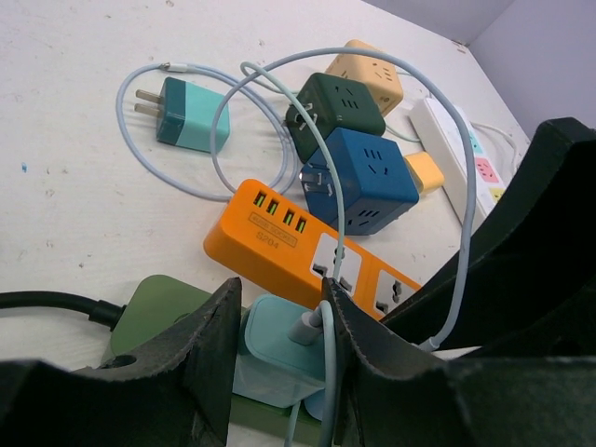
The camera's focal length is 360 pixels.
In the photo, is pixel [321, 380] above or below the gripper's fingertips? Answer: below
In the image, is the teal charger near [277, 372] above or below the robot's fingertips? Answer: below
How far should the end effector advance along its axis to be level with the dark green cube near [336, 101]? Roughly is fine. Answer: approx. 17 centimetres
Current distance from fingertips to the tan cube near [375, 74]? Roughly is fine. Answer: approx. 26 centimetres
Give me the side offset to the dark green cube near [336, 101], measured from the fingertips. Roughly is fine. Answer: 3 centimetres to the right
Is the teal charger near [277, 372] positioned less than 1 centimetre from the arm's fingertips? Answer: no
